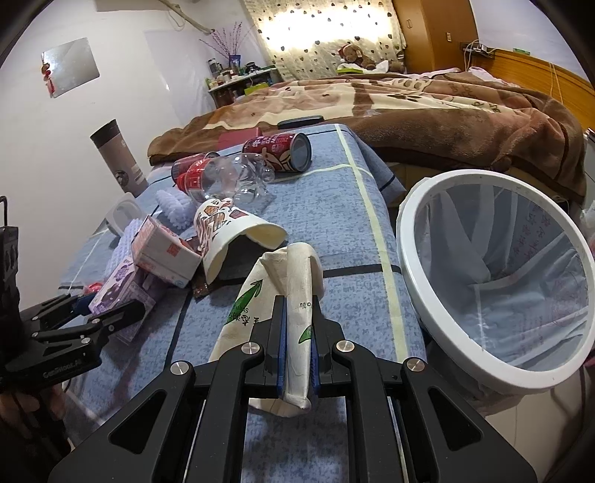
Measured in 3D, the distance from the white-rimmed trash bin seen at (405, 238) to the surface at (158, 270) is 193 millimetres.
Measured in 3D, the distance from the surface at (483, 257) to the surface at (210, 152) is 437 millimetres.
Between the white-rimmed trash bin seen at (405, 238) and the surface at (210, 152), the one closer to the camera is the white-rimmed trash bin seen at (405, 238).
The real-world distance between the surface at (208, 420) and the surface at (300, 236) is approximately 162 millimetres.
Of the surface at (381, 374) and the surface at (300, 236), the one in front from the camera's view is the surface at (381, 374).
In the depth comparison of the surface at (483, 257) and the surface at (158, 270), the closer one is the surface at (158, 270).
The surface at (208, 420) sits 44 millimetres from the camera.
Measured in 3D, the distance from the surface at (381, 374) to the surface at (157, 89) is 2039 millimetres.
